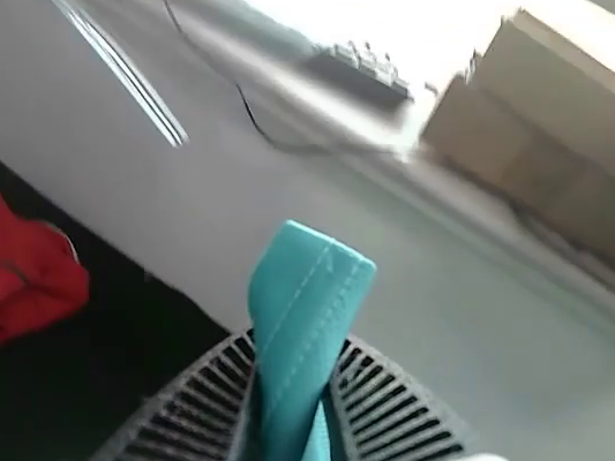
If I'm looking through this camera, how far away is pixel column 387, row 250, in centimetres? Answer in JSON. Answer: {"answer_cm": 43.4}
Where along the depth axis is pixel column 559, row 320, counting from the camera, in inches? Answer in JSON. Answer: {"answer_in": 15.2}
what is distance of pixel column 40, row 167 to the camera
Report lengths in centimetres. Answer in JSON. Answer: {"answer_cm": 60.4}
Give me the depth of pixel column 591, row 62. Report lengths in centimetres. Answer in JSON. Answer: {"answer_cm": 36.2}
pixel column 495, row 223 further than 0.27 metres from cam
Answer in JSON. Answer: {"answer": true}
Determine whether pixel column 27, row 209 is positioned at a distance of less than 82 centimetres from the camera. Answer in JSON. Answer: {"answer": true}
